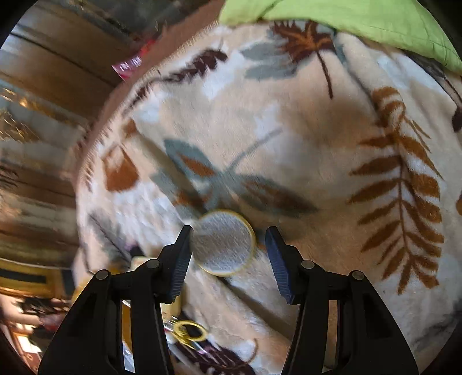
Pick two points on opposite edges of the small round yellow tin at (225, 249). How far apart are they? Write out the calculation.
Physical span ≈ 4.7 cm
Opposite edges: (207, 212), (237, 273)
Apparent span = √((237 − 207)² + (273 − 212)²) = 68 px
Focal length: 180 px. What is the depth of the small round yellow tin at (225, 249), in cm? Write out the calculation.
Distance from the camera = focal length × physical span ÷ apparent span = 180 × 4.7 ÷ 68 = 12.4 cm
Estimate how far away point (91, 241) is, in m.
0.239
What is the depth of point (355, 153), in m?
0.103
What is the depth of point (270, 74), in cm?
14.5
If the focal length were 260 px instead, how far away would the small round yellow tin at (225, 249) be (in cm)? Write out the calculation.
Distance from the camera = focal length × physical span ÷ apparent span = 260 × 4.7 ÷ 68 = 18.0 cm
